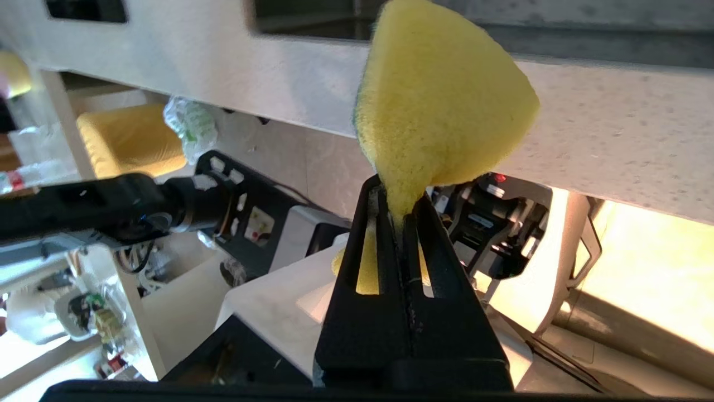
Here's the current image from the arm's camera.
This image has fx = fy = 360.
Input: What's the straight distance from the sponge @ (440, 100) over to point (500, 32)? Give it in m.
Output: ~0.340 m
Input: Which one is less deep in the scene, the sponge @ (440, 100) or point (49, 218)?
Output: the sponge @ (440, 100)
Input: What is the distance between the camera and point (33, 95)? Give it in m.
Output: ~0.980 m
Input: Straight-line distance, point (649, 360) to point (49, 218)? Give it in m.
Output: ~1.488 m
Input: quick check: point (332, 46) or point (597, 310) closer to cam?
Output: point (332, 46)
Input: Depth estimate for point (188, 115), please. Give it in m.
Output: ~1.932 m
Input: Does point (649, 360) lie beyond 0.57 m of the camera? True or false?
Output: true
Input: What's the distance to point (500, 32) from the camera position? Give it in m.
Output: ~0.392 m
